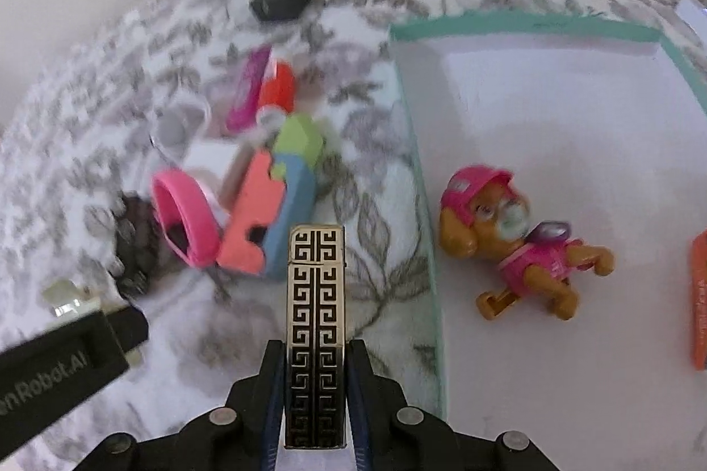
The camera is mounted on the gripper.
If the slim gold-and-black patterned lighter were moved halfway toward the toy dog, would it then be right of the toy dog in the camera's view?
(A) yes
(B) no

B

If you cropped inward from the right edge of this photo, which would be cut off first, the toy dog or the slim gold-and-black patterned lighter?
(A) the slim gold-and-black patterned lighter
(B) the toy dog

B

